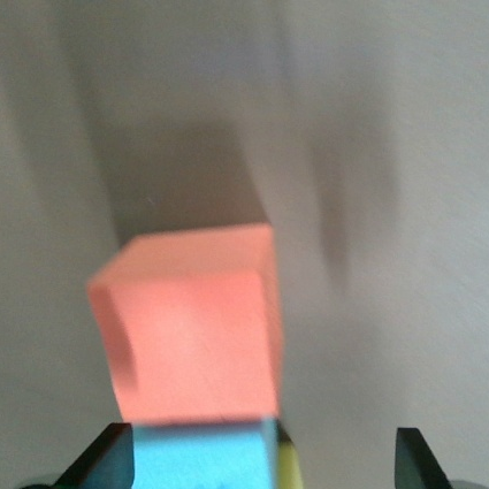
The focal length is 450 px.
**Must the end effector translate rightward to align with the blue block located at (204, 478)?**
no

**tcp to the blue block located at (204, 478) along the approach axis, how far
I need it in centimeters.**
1.7cm.

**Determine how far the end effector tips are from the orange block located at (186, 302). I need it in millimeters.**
Around 62mm, I'd say.

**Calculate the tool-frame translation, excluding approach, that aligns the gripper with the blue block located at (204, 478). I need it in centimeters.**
It's 2.7cm left and 2.1cm down in the gripper's frame.

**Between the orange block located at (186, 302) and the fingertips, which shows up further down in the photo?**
In the photo, the fingertips appear further down.

